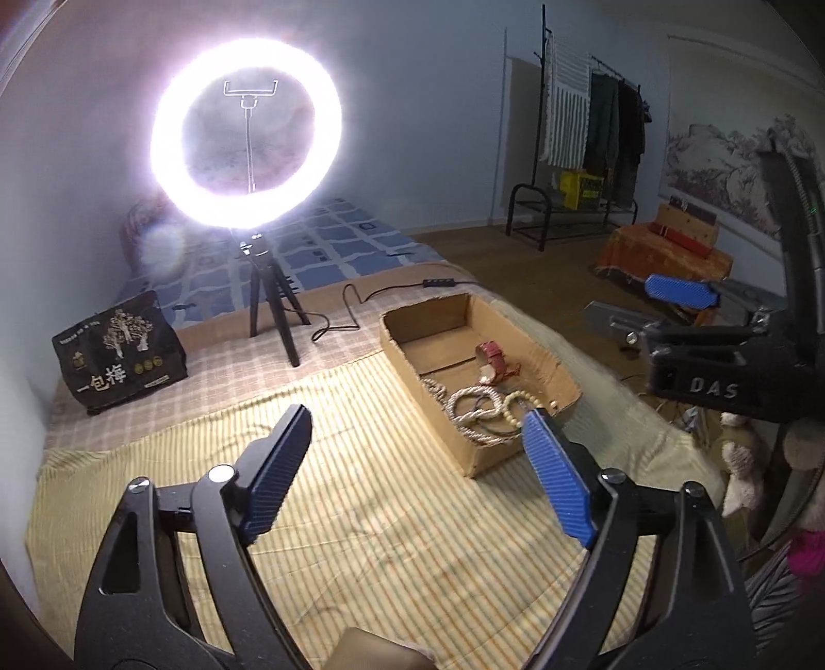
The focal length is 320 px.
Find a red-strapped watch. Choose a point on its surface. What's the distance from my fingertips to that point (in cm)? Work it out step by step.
Where the fingertips would meet: at (413, 408), depth ≈ 13.1 cm
Red-strapped watch: at (488, 352), depth ≈ 40.1 cm
Forward = object depth − fingertip depth = 40.1 − 13.1 = 27.0 cm
Right of the fingertips ≈ 9.6 cm
Down from the fingertips ≈ -0.1 cm
Total distance = √(forward² + right² + down²) = √(27.0² + 9.6² + (-0.1)²) = 28.7 cm
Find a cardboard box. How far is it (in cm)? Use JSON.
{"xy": [431, 338], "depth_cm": 50.7}
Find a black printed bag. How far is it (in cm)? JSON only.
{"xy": [144, 350], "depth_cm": 35.8}
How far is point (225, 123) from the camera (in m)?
0.286
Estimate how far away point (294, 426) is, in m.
0.099
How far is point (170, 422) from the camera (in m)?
0.337
